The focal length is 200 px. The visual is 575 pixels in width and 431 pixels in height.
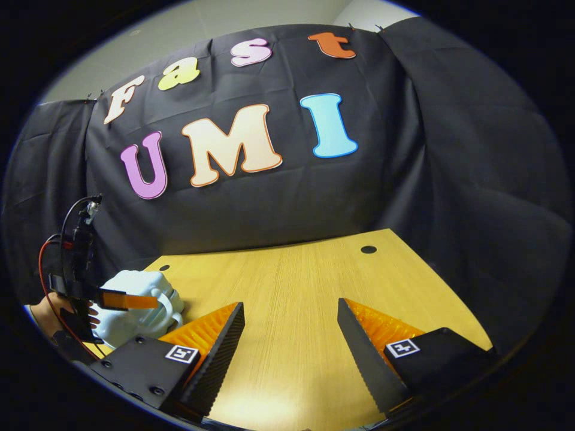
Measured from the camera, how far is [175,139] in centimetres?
63.4

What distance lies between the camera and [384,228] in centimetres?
78.5

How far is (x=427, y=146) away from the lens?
2.127 feet

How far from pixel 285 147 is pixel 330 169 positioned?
193 mm

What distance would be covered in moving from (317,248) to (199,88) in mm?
935

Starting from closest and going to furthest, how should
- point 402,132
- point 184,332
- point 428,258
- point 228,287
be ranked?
point 184,332 → point 228,287 → point 402,132 → point 428,258

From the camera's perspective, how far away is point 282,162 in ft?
2.260

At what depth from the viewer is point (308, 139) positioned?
2.182 ft

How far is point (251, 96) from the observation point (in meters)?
0.612

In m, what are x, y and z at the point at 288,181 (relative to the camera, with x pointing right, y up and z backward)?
(0.006, 0.147, -0.711)

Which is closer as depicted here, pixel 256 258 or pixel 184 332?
pixel 184 332

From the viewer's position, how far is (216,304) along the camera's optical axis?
0.476 metres

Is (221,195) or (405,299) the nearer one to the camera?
(405,299)

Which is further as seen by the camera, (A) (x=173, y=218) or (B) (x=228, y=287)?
(A) (x=173, y=218)

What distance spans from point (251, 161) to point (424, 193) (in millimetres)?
771

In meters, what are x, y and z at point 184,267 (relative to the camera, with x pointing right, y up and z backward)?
(-0.454, -0.256, -0.730)

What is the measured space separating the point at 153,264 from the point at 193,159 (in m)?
0.637

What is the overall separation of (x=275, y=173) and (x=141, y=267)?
0.966 metres

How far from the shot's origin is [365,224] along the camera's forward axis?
2.558 feet

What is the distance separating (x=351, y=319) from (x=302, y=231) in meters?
0.672

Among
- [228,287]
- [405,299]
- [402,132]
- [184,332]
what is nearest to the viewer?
[184,332]

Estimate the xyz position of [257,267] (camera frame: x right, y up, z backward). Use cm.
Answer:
(-10.8, -21.3, -66.6)

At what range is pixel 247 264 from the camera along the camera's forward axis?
0.693 m
